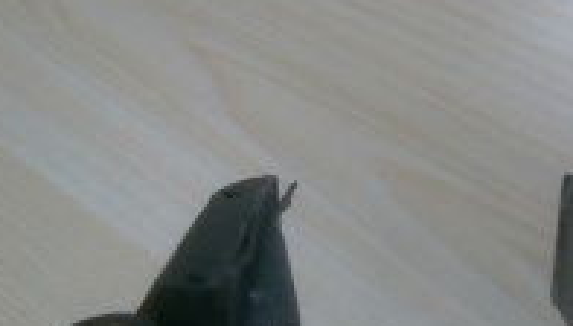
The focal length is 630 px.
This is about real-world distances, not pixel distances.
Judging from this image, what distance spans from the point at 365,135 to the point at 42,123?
11.0 cm

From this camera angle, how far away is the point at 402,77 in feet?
0.74

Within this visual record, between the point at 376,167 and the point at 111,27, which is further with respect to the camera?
the point at 111,27

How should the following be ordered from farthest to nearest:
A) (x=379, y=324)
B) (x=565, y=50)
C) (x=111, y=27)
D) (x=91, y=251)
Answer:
1. (x=111, y=27)
2. (x=565, y=50)
3. (x=91, y=251)
4. (x=379, y=324)

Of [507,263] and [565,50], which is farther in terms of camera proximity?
[565,50]

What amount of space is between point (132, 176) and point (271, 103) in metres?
0.05

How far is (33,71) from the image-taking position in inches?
9.52

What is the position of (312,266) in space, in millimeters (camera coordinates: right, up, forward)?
(8, -31, 187)

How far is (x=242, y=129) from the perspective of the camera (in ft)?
0.72

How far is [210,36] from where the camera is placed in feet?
0.80

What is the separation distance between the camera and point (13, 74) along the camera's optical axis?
24.1cm

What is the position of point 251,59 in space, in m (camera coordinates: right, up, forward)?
(-0.012, 0.038, 0.236)

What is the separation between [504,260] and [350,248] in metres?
0.05

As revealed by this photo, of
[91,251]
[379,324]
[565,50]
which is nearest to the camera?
[379,324]

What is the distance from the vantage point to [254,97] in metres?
0.23

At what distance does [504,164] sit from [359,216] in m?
0.05

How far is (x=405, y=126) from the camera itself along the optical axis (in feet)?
0.70

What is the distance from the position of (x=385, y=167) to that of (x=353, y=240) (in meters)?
0.03

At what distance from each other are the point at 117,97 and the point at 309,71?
6.8 cm

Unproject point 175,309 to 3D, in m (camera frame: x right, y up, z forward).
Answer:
(-0.012, -0.016, 0.072)

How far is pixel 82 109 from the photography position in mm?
229

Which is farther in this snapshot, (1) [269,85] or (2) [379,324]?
(1) [269,85]

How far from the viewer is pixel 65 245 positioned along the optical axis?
0.20 metres
